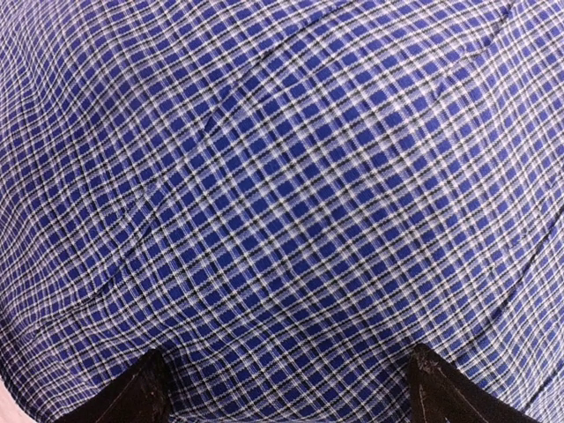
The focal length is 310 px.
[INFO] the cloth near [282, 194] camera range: 89 millimetres.
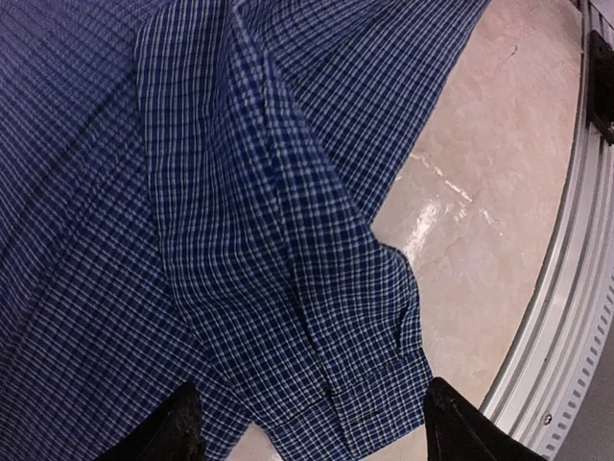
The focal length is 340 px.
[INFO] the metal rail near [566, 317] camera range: 226 millimetres.
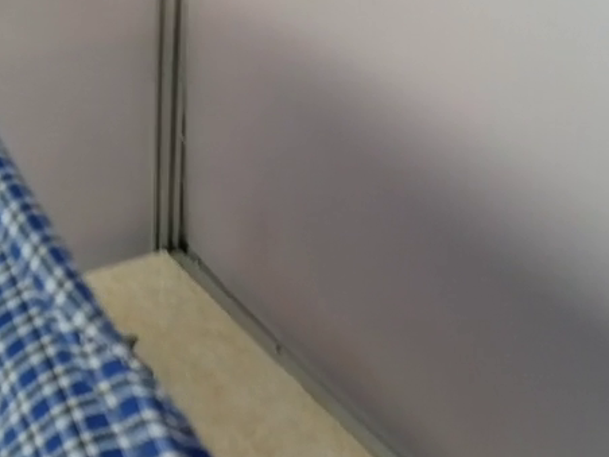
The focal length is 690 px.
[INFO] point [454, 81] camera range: 578 millimetres.
